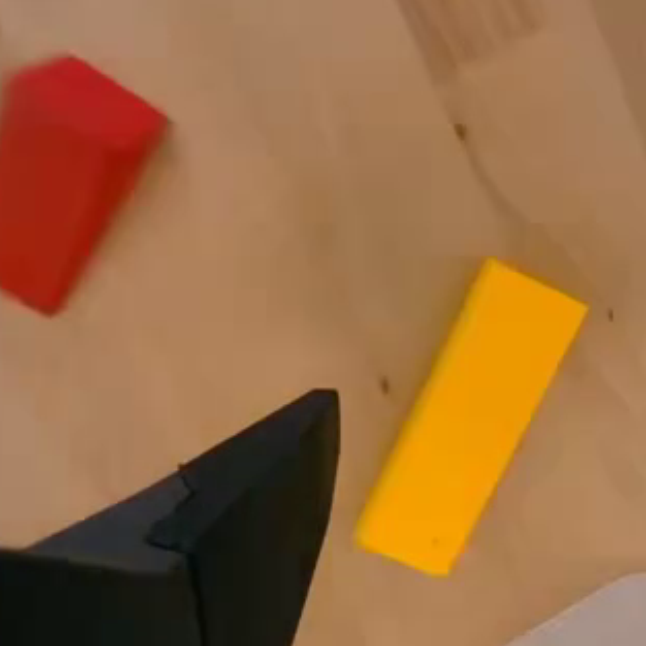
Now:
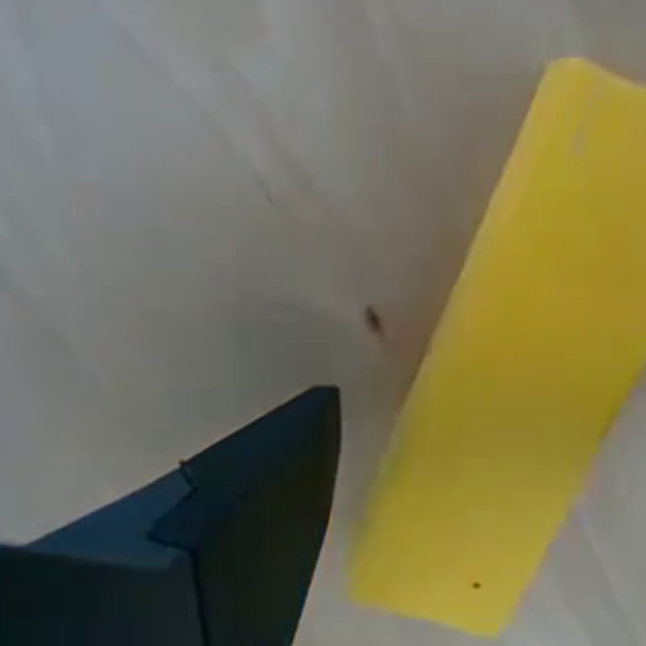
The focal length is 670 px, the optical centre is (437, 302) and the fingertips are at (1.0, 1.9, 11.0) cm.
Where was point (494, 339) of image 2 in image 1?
[450, 401]
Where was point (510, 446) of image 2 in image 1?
[456, 459]
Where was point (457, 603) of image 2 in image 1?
[422, 551]
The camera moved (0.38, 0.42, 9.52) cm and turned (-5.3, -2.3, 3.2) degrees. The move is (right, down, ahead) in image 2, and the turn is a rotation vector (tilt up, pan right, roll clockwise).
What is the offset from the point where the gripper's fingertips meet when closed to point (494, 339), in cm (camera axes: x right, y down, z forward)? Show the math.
Match in image 1: (450, 401)
Lens distortion: small
Corrected for the turn = (450, 401) rotated by (5.3, 2.3, -3.2) degrees = (480, 337)
Parallax in x = 480 − 494 = -14 px
Pixels from centre = 480 − 437 = 43 px
Depth = (focal length × move right − pixels from centre × move ahead) ÷ parallax = (670 × 0.38 − 43 × 9.52) ÷ (-14) = (254.6 − 409.36) ÷ (-14) = -154.76 ÷ (-14) = 11.1 cm
Right of the camera = (x − centre x) × depth ÷ focal length = (494 − 437) × 11.1 ÷ 670 = 0.9 cm
Down from the camera = (y − centre y) × depth ÷ focal length = (339 − 302) × 11.1 ÷ 670 = 0.6 cm
From the fingertips = (right, down, depth) − fingertips = (0.9, 0.6, 11.1) − (1.0, 1.9, 11.0) = (-0.1, -1.3, 0.1) cm
Between the fingers? maybe
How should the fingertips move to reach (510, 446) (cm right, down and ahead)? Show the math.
Match in image 1: (456, 459)
Lens distortion: small
Corrected for the turn = (456, 459) rotated by (5.3, 2.3, -3.2) degrees = (489, 393)
Parallax in y = 393 − 446 = -53 px
Pixels from centre = 393 − 302 = 91 px
Depth = (focal length × move down − pixels from centre × move ahead) ÷ parallax = (670 × 0.42 − 91 × 9.52) ÷ (-53) = (281.4 − 866.32) ÷ (-53) = -584.92 ÷ (-53) = 11.0 cm
Right of the camera = (x − centre x) × depth ÷ focal length = (510 − 437) × 11.0 ÷ 670 = 1.2 cm
Down from the camera = (y − centre y) × depth ÷ focal length = (446 − 302) × 11.0 ÷ 670 = 2.4 cm
From the fingertips = (right, down, depth) − fingertips = (1.2, 2.4, 11.0) − (1.0, 1.9, 11.0) = (0.2, 0.5, 0.0) cm
Between the fingers? yes
